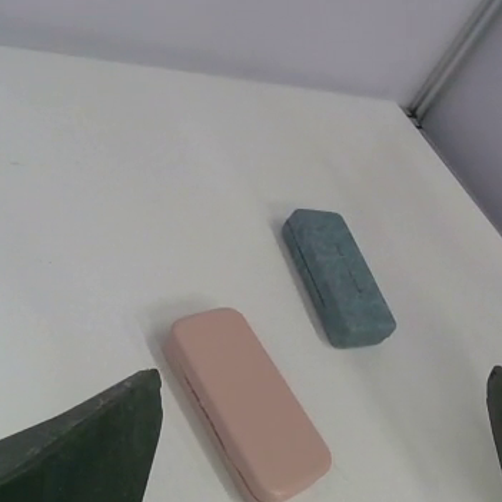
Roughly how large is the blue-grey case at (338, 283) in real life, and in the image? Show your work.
Real span ≈ 16.3 cm
Edge pixels: (301, 209), (369, 344)
Apparent span = √((369 - 301)² + (344 - 209)²) = 151 px
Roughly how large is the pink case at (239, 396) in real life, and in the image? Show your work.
Real span ≈ 16.1 cm
Edge pixels: (192, 317), (298, 492)
Apparent span = √((298 - 192)² + (492 - 317)²) = 205 px
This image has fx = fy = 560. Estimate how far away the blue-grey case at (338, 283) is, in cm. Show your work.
Depth = focal length × real span / apparent span = 560 × 16.3 / 151 = 60.5 cm
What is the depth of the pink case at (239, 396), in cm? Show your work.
Depth = focal length × real span / apparent span = 560 × 16.1 / 205 = 44.0 cm
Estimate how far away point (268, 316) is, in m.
0.53
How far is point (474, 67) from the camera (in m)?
0.95
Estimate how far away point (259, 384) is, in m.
0.44
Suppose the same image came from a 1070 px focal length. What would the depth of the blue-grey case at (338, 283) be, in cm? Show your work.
Depth = focal length × real span / apparent span = 1070 × 16.3 / 151 = 115.5 cm
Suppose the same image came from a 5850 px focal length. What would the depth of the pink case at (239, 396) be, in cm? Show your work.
Depth = focal length × real span / apparent span = 5850 × 16.1 / 205 = 459.4 cm
